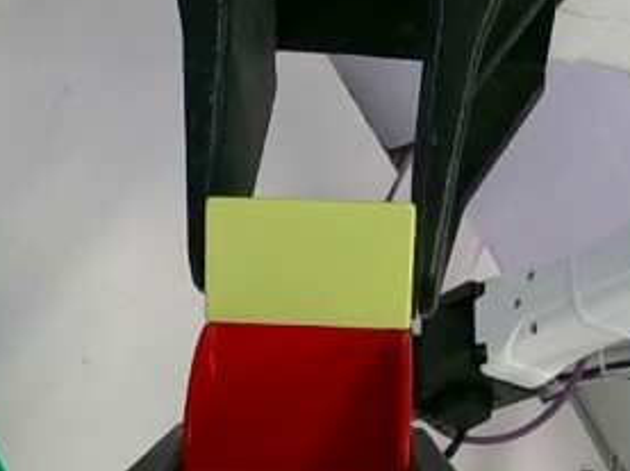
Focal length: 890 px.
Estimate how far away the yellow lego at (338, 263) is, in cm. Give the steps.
Real size ≈ 3.0 cm
Edge pixels: (206, 257), (413, 267)
Apparent size = √((413 − 206)² + (267 − 257)²) = 207 px
Depth = focal length × real size ÷ apparent size = 890 × 3.0 ÷ 207 = 12.9 cm
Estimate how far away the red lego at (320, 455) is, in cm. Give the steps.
Real size ≈ 3.1 cm
Edge pixels: (182, 449), (409, 460)
Apparent size = √((409 − 182)² + (460 − 449)²) = 227 px
Depth = focal length × real size ÷ apparent size = 890 × 3.1 ÷ 227 = 12.2 cm
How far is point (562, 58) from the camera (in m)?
0.322
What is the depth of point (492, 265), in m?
0.931
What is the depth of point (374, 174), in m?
0.794
